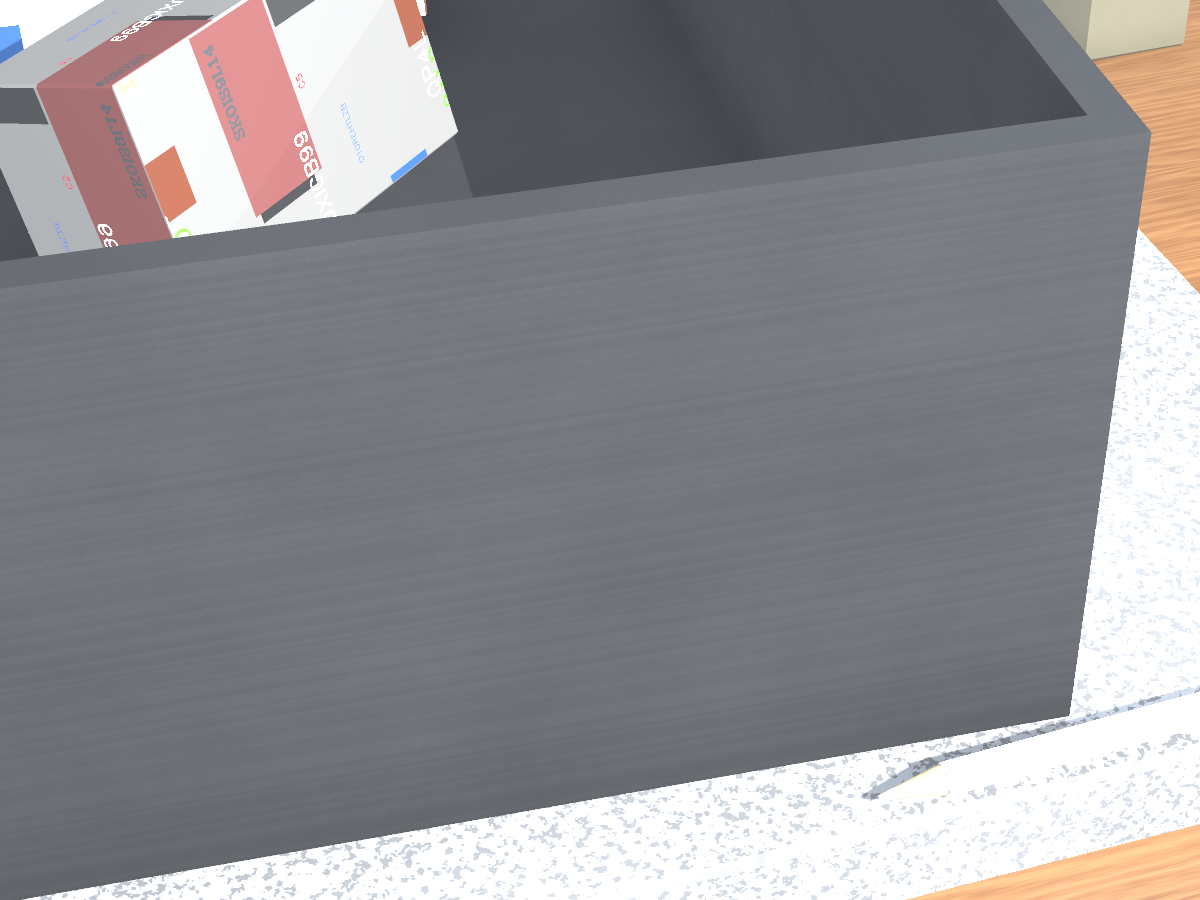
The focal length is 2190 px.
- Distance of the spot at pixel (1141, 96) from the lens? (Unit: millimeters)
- The depth is 2372 mm.
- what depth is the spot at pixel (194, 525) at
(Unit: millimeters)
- 466 mm or so.
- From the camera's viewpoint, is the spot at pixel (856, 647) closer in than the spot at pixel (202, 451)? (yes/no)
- no
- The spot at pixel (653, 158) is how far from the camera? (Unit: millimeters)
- It's about 782 mm away.
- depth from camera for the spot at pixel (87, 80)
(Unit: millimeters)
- It's 601 mm away.
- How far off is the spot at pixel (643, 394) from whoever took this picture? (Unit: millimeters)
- Maybe 470 mm.
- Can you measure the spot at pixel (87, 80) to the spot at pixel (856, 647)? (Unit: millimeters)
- Close to 262 mm.
